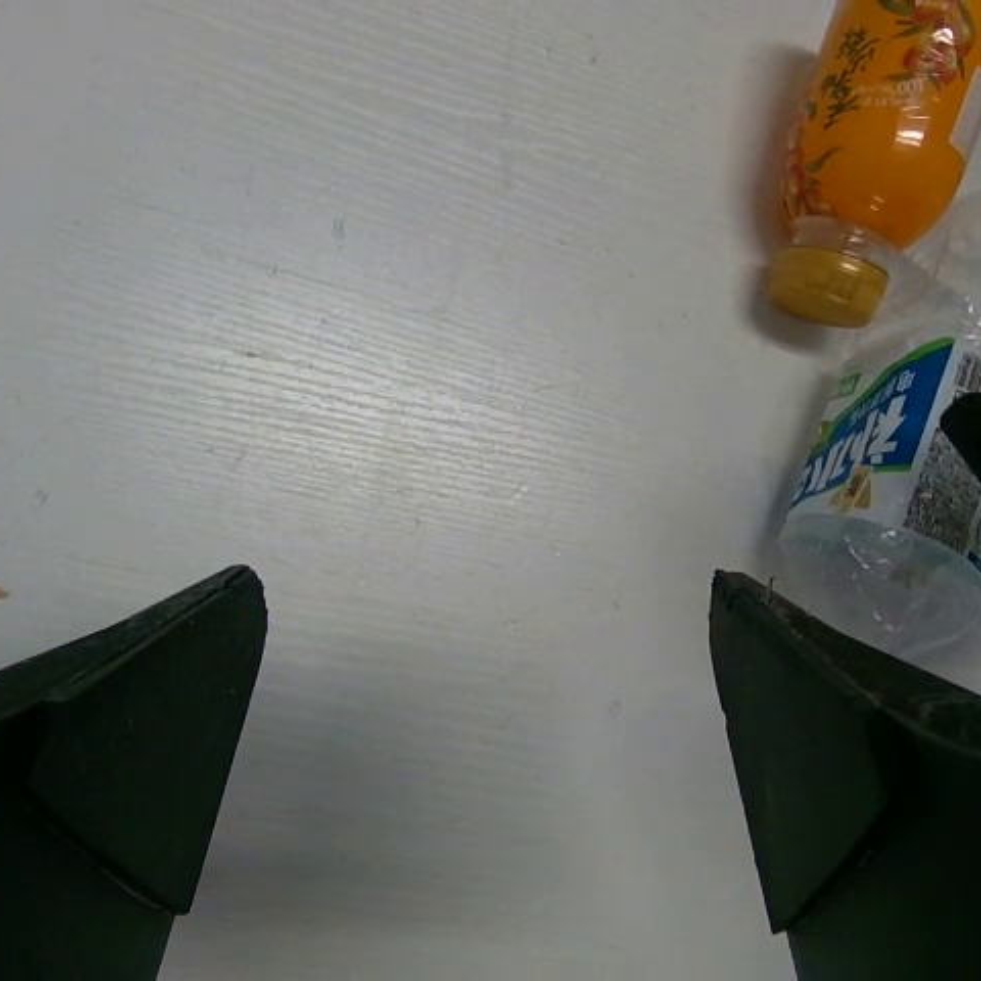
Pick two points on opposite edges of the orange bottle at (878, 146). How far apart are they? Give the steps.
Actual span ≈ 6.0 cm
Opposite edges: (797, 117), (960, 176)
Span in the image = √((960 - 797)² + (176 - 117)²) = 173 px
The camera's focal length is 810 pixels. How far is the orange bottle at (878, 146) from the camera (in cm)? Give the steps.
Distance from the camera = focal length × actual span / span in the image = 810 × 6.0 / 173 = 28.1 cm
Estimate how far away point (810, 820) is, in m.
0.098
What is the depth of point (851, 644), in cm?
10.5
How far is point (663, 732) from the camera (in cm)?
29.2
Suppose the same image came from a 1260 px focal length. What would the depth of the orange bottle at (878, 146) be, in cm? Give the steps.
Distance from the camera = focal length × actual span / span in the image = 1260 × 6.0 / 173 = 43.7 cm
